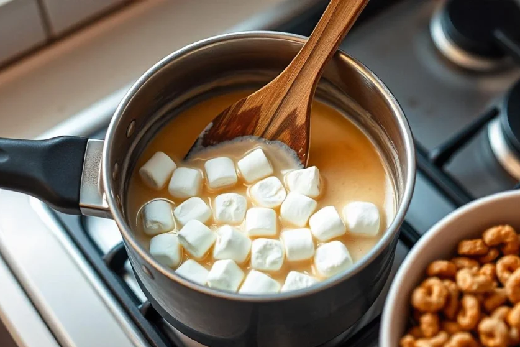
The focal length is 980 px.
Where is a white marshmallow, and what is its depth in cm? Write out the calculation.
Pixel: (258, 284)
Opposite edges: (242, 283), (279, 285)
Size in the image = sqrt((279 - 242)^2 + (285 - 283)^2) = 37 px
Real size ≈ 2.0 cm
Depth = focal length * real size / size in the image = 980 * 2.0 / 37 = 53.0 cm
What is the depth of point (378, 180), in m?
0.587
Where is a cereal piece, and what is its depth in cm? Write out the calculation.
Pixel: (473, 281)
Opposite edges: (456, 276), (493, 287)
Size in the image = sqrt((493 - 456)^2 + (287 - 276)^2) = 39 px
Real size ≈ 1.9 cm
Depth = focal length * real size / size in the image = 980 * 1.9 / 39 = 47.7 cm
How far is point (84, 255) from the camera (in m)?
0.573
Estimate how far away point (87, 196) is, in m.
0.498
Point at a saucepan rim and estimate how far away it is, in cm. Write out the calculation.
Pixel: (273, 296)
Opposite edges: (103, 163), (413, 179)
Size in the image = sqrt((413 - 103)^2 + (179 - 163)^2) = 310 px
Real size ≈ 15.5 cm
Depth = focal length * real size / size in the image = 980 * 15.5 / 310 = 49.0 cm
